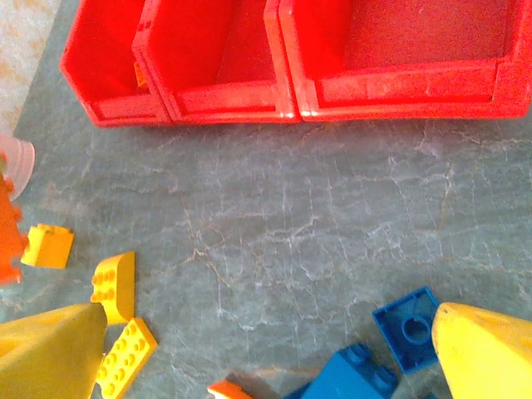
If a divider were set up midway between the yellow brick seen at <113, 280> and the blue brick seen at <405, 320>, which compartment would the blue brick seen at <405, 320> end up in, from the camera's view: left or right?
Right
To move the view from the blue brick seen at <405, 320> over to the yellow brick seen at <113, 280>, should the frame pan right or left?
Left
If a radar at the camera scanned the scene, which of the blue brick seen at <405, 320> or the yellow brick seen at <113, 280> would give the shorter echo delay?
The blue brick
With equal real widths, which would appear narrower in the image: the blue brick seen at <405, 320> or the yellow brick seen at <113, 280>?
The yellow brick
